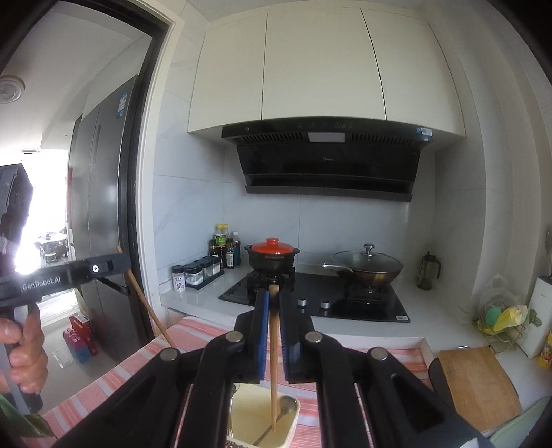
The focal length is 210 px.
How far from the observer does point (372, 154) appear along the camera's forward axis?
821mm

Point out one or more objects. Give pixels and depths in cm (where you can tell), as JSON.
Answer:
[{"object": "metal spoon", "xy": [288, 406], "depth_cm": 28.7}, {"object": "fridge", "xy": [100, 220], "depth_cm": 81.3}, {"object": "wooden cutting board", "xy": [479, 383]}]

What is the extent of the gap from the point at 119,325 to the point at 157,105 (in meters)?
1.143

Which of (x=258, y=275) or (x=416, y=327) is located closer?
(x=416, y=327)

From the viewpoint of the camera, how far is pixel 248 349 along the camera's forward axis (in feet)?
0.247

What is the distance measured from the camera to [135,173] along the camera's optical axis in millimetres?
657

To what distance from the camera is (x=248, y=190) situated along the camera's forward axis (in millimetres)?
1137

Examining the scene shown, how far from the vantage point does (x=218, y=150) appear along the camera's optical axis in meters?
1.153

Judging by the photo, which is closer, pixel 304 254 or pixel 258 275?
pixel 258 275

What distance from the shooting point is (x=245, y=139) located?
861 mm

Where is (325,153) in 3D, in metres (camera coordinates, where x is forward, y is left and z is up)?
(0.890, -0.241, 0.384)

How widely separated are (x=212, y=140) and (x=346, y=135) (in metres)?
0.697

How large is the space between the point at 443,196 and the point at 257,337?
114.6 centimetres

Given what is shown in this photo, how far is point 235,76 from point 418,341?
1277mm

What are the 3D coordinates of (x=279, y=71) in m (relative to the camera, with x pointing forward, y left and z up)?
(0.696, -0.030, 0.708)

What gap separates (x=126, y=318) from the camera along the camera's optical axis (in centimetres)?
85.0

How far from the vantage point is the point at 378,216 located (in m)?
1.024
